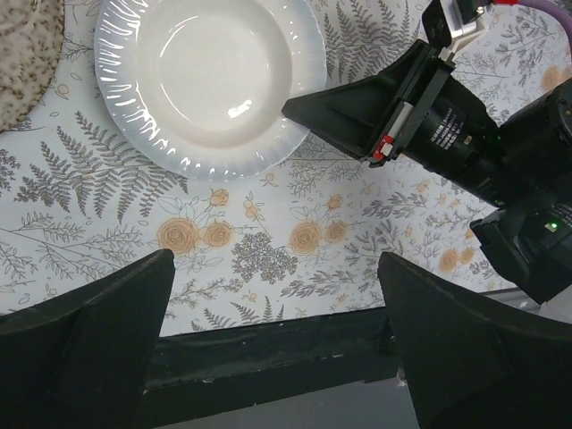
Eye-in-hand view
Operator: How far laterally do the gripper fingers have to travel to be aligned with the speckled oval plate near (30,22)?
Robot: 18.2 centimeters left.
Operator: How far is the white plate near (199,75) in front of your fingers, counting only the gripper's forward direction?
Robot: Approx. 20.8 centimeters.
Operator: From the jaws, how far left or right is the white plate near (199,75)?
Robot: 6.9 centimeters left.
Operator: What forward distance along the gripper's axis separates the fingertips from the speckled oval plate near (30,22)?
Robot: Approx. 19.0 centimeters.
